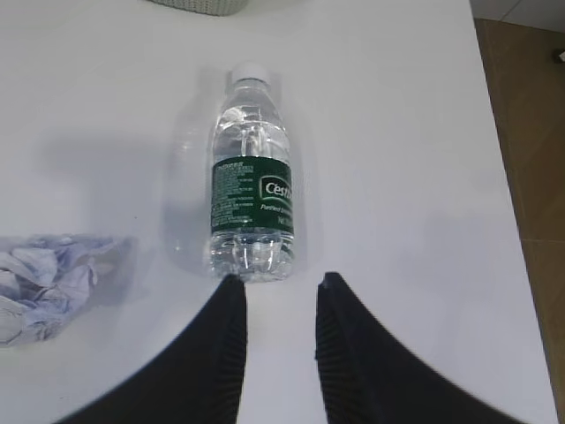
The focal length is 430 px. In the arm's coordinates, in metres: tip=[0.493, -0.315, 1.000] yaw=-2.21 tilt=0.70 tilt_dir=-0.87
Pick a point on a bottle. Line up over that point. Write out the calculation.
Bottle: pixel (252, 185)
Where the gripper would land: (222, 300)
Error right in the image ≈ 0.015 m
Error up in the image ≈ 0.077 m
Image right, in the arm's axes = (cos(yaw), sin(yaw)) = (cos(-2.21), sin(-2.21)) = (-0.597, -0.803)
Image up, in the arm's axes = (-sin(yaw), cos(yaw)) = (0.803, -0.597)
Move = error right × image right + error up × image up = 0.015 × (-0.597, -0.803) + 0.077 × (0.803, -0.597) = (0.053, -0.058) m
New position = tip + move = (0.493, -0.315) + (0.053, -0.058) = (0.546, -0.373) m
Distance to move = √(0.053² + (-0.058)²) = 0.079 m
Lined up to begin with (within 0.02 m)? 0.079 ≥ 0.02, so no
